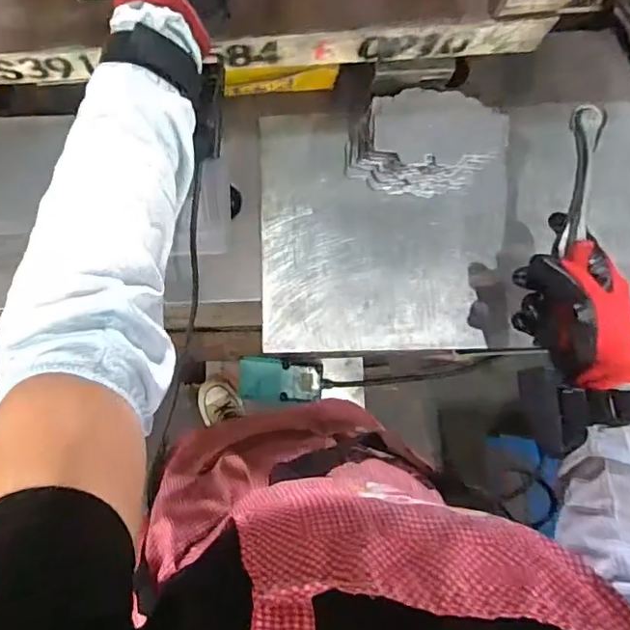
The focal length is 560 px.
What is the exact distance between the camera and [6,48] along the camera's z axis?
0.494 m

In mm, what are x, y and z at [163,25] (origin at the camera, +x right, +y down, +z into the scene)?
(-95, -178, 332)

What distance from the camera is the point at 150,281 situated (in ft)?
1.077

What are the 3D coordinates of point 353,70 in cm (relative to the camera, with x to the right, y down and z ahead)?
(3.7, -26.9, 62.5)

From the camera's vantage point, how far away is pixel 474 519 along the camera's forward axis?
29.4 centimetres

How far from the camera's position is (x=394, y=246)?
613 mm

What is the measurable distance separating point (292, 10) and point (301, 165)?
15.8cm

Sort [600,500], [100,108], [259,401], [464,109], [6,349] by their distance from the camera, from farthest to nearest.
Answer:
[259,401] → [464,109] → [600,500] → [100,108] → [6,349]

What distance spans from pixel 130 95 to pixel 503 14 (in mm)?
345

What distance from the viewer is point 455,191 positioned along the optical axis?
61.5 cm

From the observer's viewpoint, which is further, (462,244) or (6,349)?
(462,244)

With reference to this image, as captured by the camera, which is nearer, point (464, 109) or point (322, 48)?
point (322, 48)

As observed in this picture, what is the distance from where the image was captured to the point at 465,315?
61.2 centimetres

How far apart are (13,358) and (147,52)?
0.205 metres

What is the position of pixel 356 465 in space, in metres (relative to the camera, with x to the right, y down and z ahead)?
(0.032, 0.132, 0.502)

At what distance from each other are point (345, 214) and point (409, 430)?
3.115 ft

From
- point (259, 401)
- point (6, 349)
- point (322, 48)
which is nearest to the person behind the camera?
point (6, 349)

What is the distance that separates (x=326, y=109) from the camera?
0.624 m

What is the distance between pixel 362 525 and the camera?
0.272 m

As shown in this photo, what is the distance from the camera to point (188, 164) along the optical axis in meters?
0.364

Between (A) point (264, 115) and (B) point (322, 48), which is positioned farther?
(A) point (264, 115)

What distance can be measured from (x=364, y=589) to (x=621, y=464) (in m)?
0.305

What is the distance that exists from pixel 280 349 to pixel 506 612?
1.227ft
